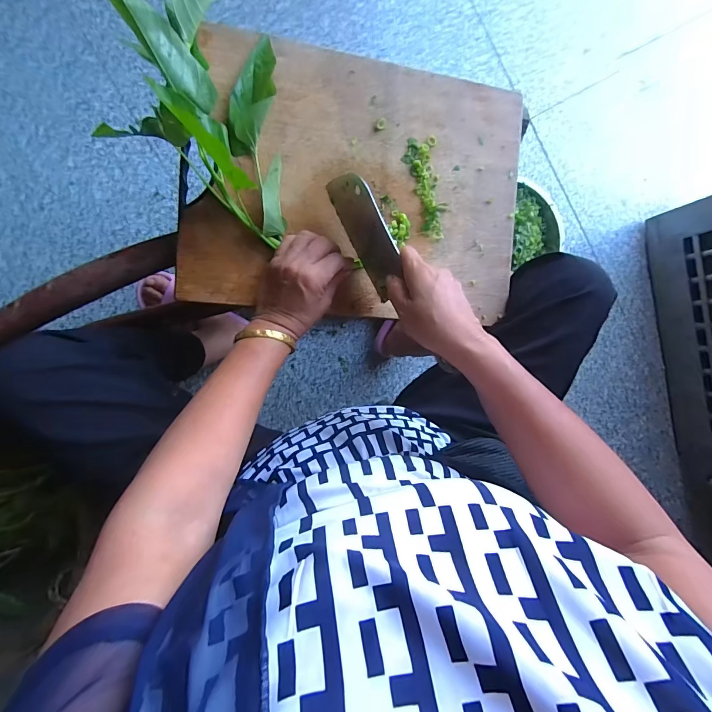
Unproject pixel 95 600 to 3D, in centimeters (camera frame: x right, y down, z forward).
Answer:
(-13.8, 13.0, 19.8)

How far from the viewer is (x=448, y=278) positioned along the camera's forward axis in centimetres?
33.8

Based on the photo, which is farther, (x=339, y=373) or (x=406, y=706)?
(x=339, y=373)

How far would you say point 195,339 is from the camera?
0.585 metres

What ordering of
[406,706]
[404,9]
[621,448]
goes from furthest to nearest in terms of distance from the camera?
[621,448] → [404,9] → [406,706]

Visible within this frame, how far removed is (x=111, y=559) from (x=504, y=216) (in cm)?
51.6

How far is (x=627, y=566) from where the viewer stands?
0.188 m

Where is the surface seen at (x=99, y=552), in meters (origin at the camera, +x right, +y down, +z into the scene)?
(-0.154, 0.118, 0.225)

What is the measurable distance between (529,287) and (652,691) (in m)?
0.390

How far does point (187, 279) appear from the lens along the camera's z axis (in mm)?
400

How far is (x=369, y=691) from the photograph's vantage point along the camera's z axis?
144 mm

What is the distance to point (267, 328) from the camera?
1.244 feet

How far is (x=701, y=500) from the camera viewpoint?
1063 mm

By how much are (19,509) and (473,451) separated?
610 mm

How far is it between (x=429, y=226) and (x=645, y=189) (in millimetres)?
861

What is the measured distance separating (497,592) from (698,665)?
79mm

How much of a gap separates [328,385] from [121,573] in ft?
2.081

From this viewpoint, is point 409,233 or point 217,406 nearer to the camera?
point 217,406

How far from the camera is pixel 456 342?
31.1 centimetres

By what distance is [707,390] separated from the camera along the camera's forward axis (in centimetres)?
89.4

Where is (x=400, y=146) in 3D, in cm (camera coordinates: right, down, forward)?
(5.3, -25.0, 44.6)

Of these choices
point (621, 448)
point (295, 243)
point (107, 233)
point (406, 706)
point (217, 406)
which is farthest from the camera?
point (621, 448)

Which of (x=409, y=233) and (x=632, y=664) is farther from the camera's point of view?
(x=409, y=233)
